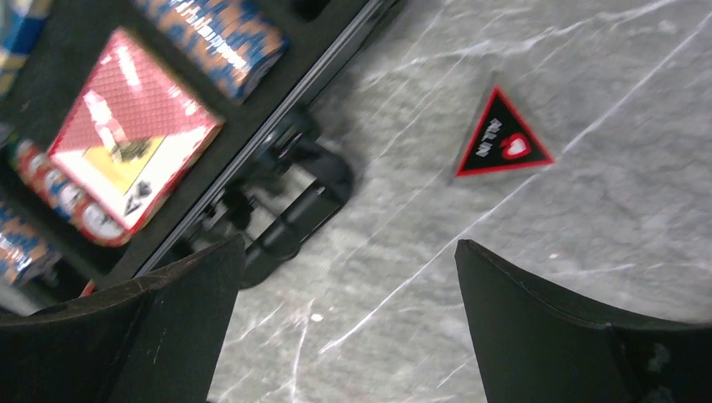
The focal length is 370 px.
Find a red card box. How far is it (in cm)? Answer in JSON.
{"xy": [139, 128], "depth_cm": 18.8}
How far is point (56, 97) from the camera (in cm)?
20.1
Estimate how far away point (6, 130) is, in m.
0.225
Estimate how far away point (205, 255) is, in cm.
11.7
